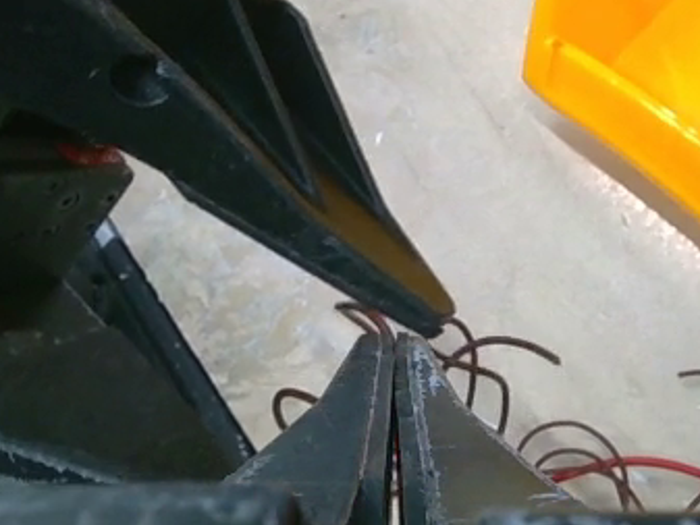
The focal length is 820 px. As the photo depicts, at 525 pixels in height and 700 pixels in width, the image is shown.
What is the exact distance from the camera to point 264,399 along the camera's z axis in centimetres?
38.9

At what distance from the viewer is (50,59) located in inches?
4.75

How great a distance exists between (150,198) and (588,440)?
282 millimetres

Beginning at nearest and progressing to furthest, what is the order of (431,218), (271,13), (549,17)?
(271,13) < (549,17) < (431,218)

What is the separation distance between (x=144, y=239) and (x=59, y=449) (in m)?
0.30

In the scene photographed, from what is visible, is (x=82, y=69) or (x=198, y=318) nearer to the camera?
(x=82, y=69)

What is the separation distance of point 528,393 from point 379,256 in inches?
7.18

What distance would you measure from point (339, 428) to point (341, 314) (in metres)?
0.28

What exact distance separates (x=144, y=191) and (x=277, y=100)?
13.01 inches

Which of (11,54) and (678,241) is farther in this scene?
(678,241)

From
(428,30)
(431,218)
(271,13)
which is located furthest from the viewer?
(428,30)

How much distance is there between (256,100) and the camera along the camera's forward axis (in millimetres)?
160

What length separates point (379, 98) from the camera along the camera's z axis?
0.41 m

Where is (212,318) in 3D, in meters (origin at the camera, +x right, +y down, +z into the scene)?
(-0.069, 0.028, 0.421)

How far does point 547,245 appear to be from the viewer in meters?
0.34

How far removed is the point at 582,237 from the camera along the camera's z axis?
1.088 feet

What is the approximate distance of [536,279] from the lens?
0.34 meters

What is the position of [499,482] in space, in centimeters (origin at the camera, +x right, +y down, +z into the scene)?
(1.5, 2.2, 8.1)

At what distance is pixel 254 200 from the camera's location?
0.14 m

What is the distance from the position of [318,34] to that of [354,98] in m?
0.05

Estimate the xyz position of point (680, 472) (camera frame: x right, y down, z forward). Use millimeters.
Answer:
(118, 75, 285)

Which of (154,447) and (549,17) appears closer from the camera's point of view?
(154,447)

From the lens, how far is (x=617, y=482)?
0.29 metres
